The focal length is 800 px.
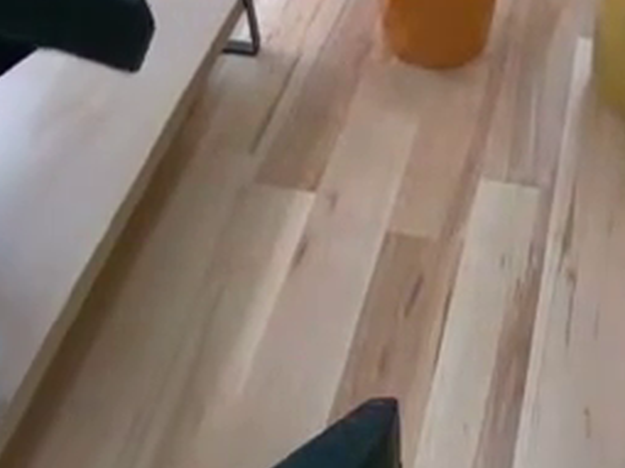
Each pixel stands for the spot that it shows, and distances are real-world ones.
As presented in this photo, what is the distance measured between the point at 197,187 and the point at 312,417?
0.538 feet

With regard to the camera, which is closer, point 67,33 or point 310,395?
point 67,33

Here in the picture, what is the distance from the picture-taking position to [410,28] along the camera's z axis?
1.655 ft

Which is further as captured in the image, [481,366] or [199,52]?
[199,52]

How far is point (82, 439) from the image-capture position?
37.9cm

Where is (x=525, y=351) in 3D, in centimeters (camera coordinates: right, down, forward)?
(10.6, 5.8, 38.1)

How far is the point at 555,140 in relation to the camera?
0.47 meters

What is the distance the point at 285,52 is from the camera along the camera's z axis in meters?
0.55

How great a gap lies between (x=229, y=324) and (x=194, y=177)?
105 millimetres

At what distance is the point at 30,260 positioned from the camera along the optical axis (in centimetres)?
39.1

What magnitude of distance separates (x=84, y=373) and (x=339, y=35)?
0.924ft

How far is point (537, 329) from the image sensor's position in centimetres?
38.9

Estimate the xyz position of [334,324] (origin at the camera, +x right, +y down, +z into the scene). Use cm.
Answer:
(1.2, 4.6, 40.5)

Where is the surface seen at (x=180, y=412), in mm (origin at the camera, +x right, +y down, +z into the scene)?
(-60, 84, 382)

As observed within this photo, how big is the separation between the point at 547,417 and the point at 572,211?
0.13 m

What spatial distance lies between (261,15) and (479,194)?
0.712 ft

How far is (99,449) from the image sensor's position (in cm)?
37.5

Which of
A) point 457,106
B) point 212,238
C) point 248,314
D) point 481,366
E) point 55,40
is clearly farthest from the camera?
point 457,106

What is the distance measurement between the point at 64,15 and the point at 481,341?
25.4 centimetres

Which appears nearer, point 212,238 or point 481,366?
point 481,366

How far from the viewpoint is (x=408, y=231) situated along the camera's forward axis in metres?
0.44

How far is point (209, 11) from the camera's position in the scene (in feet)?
1.65

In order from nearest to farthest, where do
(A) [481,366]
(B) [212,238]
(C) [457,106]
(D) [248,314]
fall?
(A) [481,366] < (D) [248,314] < (B) [212,238] < (C) [457,106]
